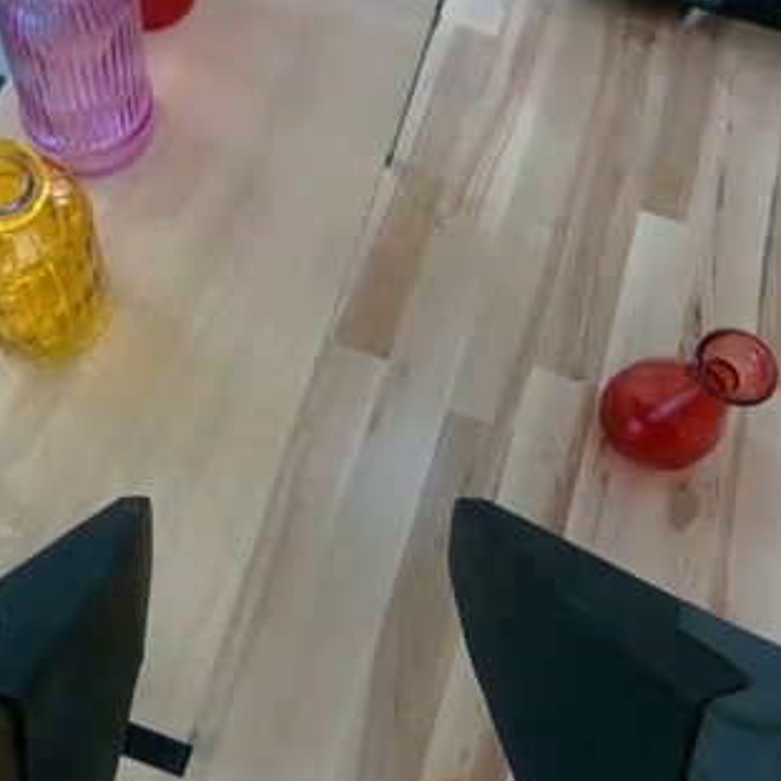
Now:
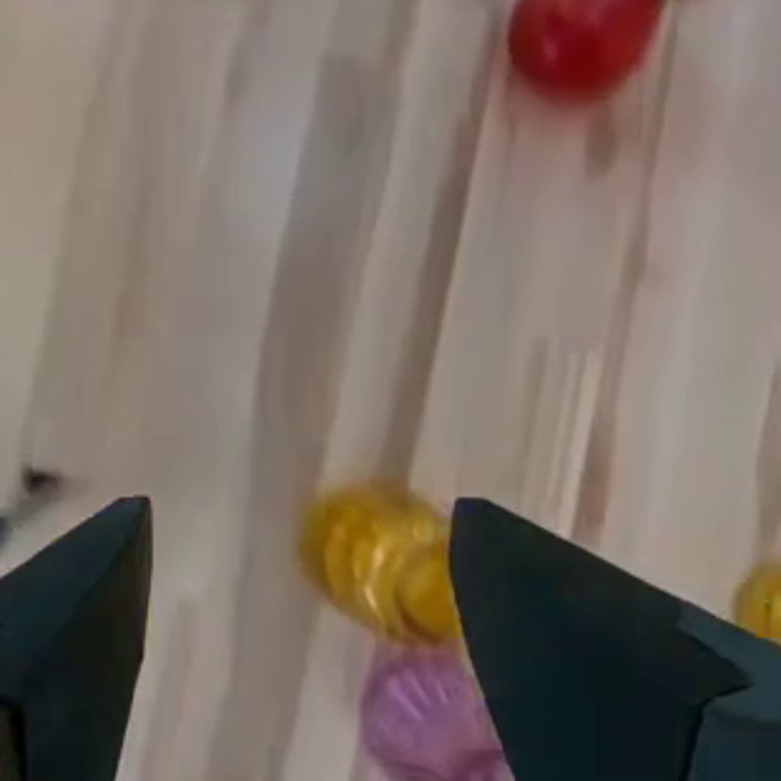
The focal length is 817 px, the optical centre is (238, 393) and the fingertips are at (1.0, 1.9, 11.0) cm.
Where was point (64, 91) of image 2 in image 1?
[269, 434]
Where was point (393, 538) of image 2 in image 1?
out of view
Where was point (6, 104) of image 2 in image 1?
[227, 439]
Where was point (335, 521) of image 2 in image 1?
out of view
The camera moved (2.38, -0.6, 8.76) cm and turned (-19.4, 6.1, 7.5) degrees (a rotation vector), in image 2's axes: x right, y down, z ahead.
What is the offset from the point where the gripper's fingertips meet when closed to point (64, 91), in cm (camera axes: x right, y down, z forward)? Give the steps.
Match in image 1: (269, 434)
Lens distortion: small
Corrected for the turn = (269, 434) rotated by (19.4, -6.1, -7.5) degrees = (167, 152)
Shift in x = 167 − 64 = 103 px
Pixels from centre = 167 − 238 = -71 px
Depth = (focal length × move right − pixels from centre × move ahead) ÷ shift = (817 × 2.38 − (-71) × 8.76) ÷ 103 = (1944.46 − (-621.96)) ÷ 103 = 2566.42 ÷ 103 = 24.9 cm
Right of the camera = (x − centre x) × depth ÷ focal length = (64 − 238) × 24.9 ÷ 817 = -5.3 cm
Down from the camera = (y − centre y) × depth ÷ focal length = (91 − 393) × 24.9 ÷ 817 = -9.2 cm
From the fingertips = (right, down, depth) − fingertips = (-5.3, -9.2, 24.9) − (1.0, 1.9, 11.0) = (-6.3, -11.1, 13.9) cm
Between the fingers? no
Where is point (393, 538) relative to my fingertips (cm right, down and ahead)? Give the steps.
Match in image 1: out of view, so can't triangulate
Depth by eye ≈ 31.6 cm
Right of the camera = (x − centre x) × depth ÷ focal length = (393 − 238) × 31.6 ÷ 817 = 6.0 cm
Down from the camera = (y − centre y) × depth ÷ focal length = (538 − 393) × 31.6 ÷ 817 = 5.6 cm
From the fingertips = (right, down, depth) − fingertips = (6.0, 5.6, 31.6) − (1.0, 1.9, 11.0) = (5.0, 3.7, 20.6) cm
Between the fingers? no
